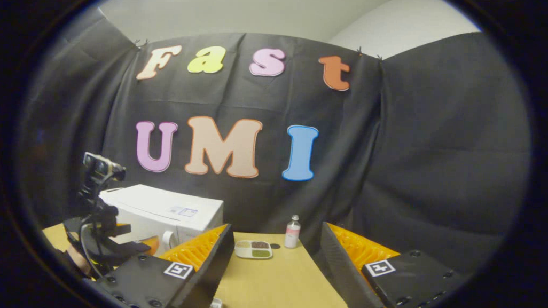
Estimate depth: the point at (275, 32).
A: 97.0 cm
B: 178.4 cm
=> B
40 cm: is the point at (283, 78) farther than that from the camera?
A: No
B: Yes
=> B
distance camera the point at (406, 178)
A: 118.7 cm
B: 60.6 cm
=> B
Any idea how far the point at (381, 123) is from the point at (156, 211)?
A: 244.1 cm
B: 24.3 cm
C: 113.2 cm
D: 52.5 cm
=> C
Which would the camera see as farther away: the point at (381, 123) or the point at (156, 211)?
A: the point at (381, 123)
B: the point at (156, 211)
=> A
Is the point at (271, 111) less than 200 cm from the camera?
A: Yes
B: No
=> A
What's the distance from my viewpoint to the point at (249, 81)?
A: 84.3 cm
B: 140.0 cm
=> A
